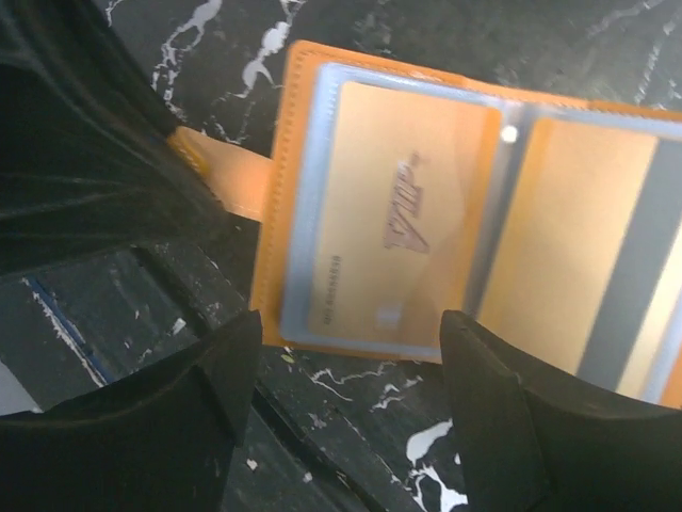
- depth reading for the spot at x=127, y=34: 21.0 centimeters
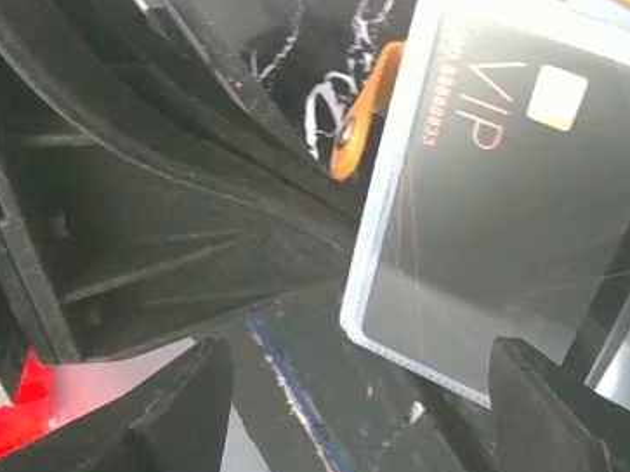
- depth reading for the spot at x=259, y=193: 16.9 centimeters
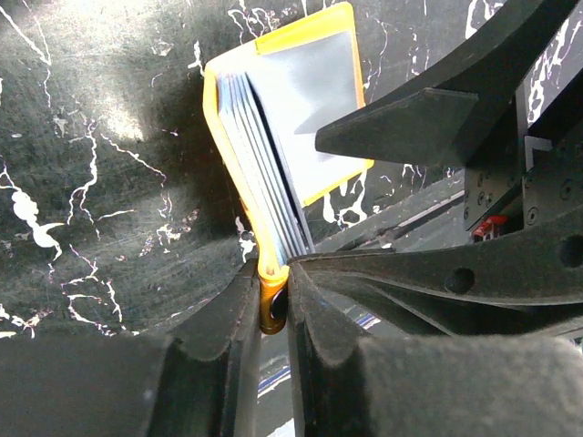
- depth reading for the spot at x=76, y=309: 19.3 centimeters
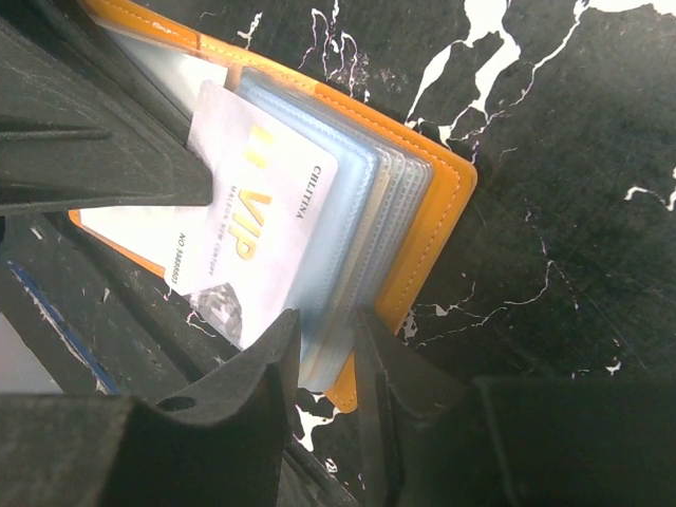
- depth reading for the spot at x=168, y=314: 23.3 centimeters
